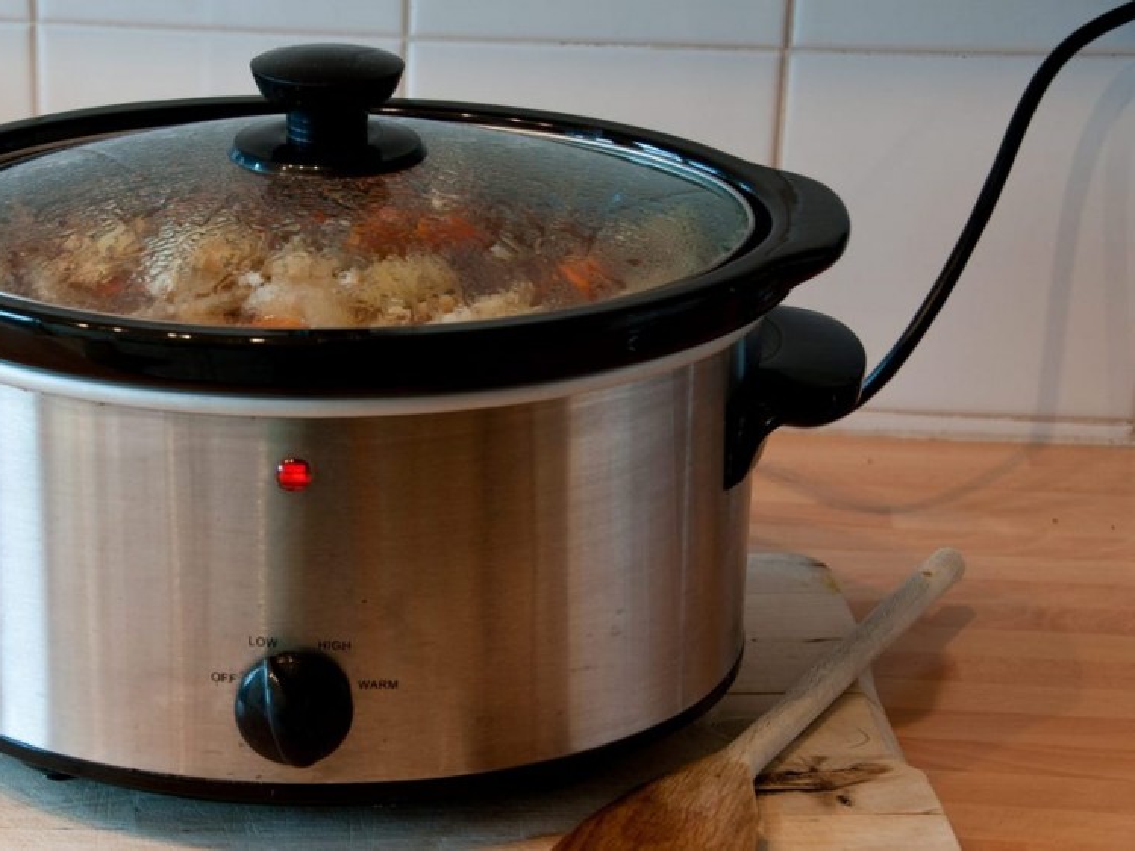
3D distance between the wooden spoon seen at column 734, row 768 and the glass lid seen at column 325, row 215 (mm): 255
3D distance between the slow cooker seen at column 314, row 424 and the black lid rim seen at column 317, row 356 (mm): 35
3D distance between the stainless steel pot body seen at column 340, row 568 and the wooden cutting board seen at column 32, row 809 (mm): 171
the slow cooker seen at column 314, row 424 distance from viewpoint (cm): 90
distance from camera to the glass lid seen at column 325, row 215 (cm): 98
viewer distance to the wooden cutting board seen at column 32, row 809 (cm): 101
